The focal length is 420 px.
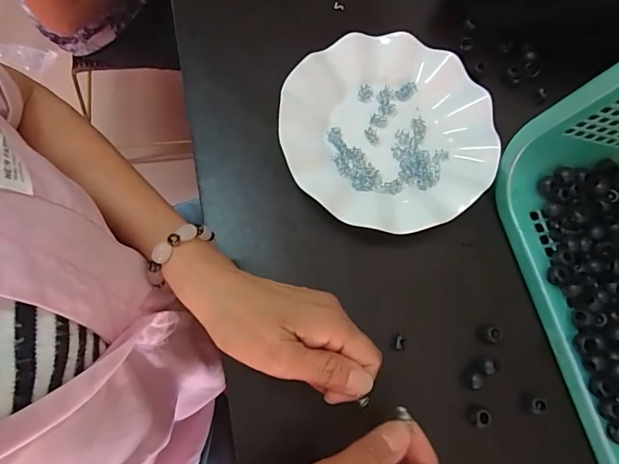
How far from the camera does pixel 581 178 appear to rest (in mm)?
362

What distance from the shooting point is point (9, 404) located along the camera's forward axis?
0.551 ft

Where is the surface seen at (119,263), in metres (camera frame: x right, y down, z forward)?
(-0.109, 0.018, 0.244)

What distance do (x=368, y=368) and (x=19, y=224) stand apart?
0.204m

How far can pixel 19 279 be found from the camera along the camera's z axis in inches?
6.93

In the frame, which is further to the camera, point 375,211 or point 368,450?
point 375,211

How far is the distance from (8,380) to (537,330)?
35.9cm

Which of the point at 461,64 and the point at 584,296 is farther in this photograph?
the point at 461,64

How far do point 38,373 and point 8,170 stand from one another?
89mm

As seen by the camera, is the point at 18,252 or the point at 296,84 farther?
the point at 296,84

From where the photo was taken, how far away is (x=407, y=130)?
382mm

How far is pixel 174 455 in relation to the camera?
0.382 metres

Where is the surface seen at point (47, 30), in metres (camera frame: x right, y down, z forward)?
(-0.468, -0.360, 0.758)

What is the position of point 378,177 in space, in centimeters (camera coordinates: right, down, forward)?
(5.9, -4.7, 36.8)

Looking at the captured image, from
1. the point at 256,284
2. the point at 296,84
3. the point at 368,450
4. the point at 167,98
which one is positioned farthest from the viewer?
the point at 167,98

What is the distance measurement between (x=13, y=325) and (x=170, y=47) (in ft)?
2.422

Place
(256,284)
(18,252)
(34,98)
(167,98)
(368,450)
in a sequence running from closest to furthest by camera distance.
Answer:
(18,252) → (368,450) → (256,284) → (34,98) → (167,98)

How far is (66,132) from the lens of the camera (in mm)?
311

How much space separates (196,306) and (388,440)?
0.140 meters

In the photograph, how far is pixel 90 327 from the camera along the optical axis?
209 mm

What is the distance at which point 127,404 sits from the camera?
253 mm

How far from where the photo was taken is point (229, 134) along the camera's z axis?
37.2 cm

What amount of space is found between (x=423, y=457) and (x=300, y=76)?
0.307 m
